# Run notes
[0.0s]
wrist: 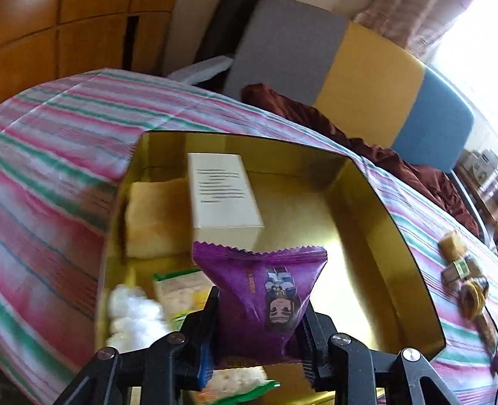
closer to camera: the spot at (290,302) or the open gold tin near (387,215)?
spot at (290,302)
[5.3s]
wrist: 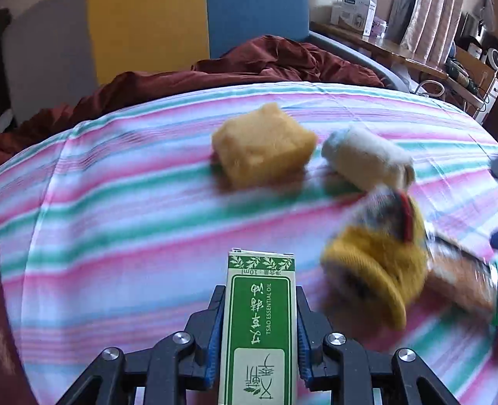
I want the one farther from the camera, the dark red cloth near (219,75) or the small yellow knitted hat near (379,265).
dark red cloth
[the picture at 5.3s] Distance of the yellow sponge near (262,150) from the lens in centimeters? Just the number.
16.4
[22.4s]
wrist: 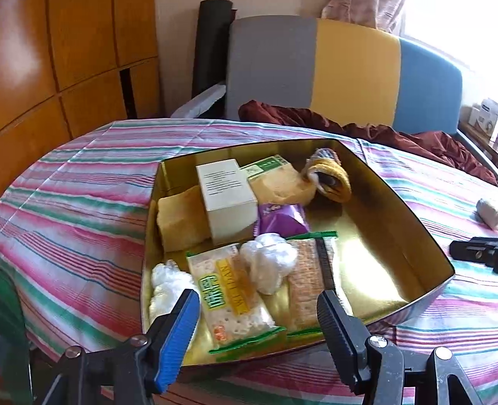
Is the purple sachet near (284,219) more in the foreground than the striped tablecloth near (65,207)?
yes
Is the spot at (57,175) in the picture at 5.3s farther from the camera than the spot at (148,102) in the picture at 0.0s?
no
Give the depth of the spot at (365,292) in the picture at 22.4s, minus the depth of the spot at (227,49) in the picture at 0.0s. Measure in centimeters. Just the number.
-68.6
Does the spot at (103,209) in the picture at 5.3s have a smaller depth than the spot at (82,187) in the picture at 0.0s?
yes
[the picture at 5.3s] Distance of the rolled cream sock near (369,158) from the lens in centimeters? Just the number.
15.9
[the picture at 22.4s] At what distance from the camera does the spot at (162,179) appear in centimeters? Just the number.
32.0
